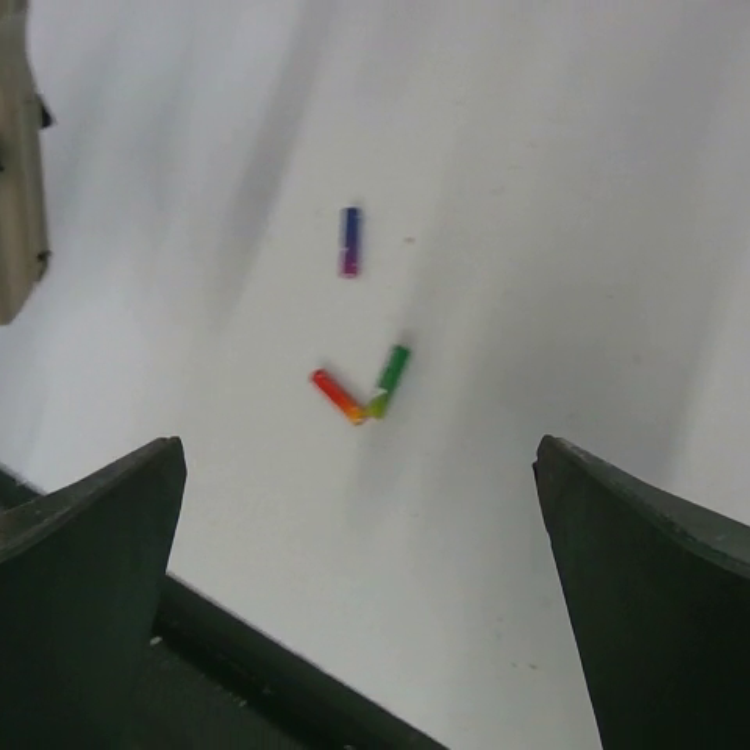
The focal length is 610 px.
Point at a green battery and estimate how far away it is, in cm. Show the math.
Location: (399, 355)
Edge pixels: (373, 416), (403, 347)
Size in pixels = sqrt((403 - 373)^2 + (416 - 347)^2) = 75 px
Physical size ≈ 4.2 cm
Distance = focal length * physical size / size in pixels = 610 * 4.2 / 75 = 34.2 cm
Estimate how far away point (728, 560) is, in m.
0.074
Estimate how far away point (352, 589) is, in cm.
33.8
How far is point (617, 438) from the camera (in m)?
0.284
